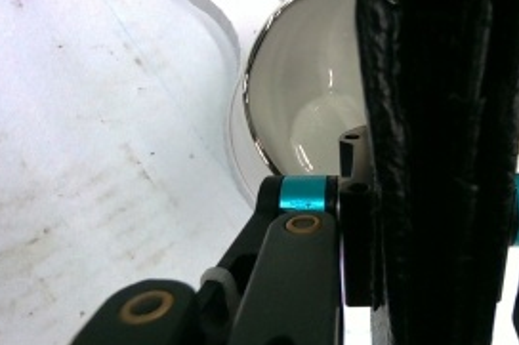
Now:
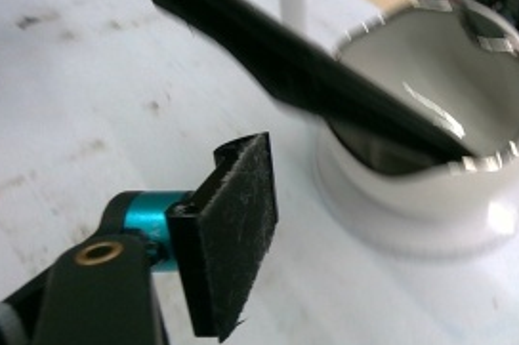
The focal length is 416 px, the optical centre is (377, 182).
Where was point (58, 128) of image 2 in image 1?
out of view
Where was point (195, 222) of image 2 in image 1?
on the gripper
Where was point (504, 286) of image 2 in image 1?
hidden
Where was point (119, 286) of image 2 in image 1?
on the gripper
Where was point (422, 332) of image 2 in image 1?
hidden
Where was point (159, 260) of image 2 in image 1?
on the gripper
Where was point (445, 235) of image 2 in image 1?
hidden
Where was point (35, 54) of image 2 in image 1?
out of view
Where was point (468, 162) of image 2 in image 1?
hidden
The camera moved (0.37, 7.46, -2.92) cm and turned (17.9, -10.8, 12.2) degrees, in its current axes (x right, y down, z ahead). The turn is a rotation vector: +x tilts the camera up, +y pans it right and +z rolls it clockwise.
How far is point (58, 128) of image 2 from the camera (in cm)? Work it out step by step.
In image 1: out of view, so can't triangulate
Estimated depth ≈ 30.5 cm
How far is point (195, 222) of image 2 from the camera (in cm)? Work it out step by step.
In image 1: it moves with the camera, so can't triangulate
Estimated depth ≈ 7.2 cm
